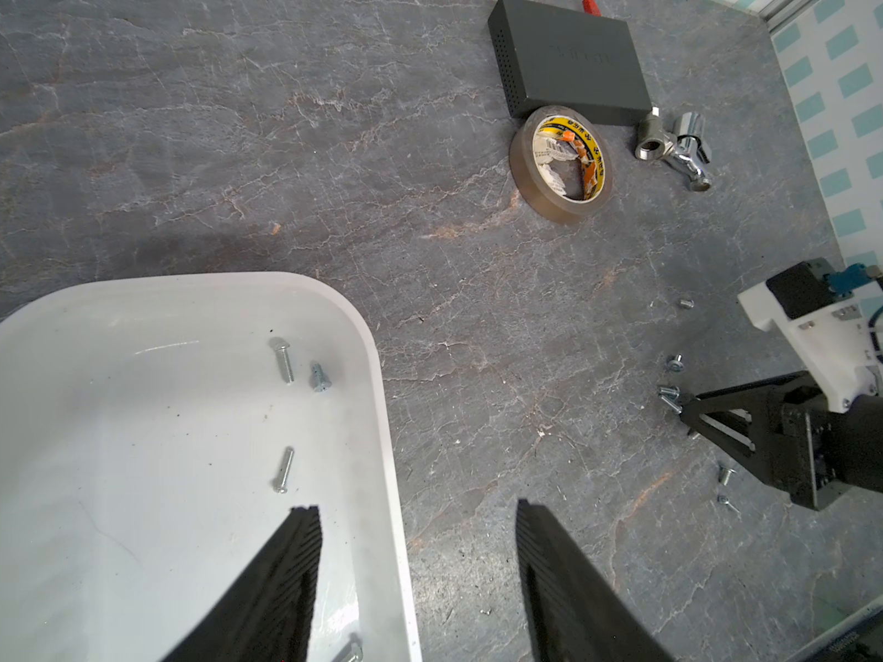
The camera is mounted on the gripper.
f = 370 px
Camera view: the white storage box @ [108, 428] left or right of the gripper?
Left, judging by the image.
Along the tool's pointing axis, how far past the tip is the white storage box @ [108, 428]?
0.090 metres more.
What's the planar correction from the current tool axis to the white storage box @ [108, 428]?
You'd move 0.162 metres to the left and 0.049 metres down.
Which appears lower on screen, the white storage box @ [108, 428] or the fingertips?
The fingertips are lower in the shot.
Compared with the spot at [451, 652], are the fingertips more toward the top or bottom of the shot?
The fingertips are nearer the top of the shot than the spot at [451, 652].
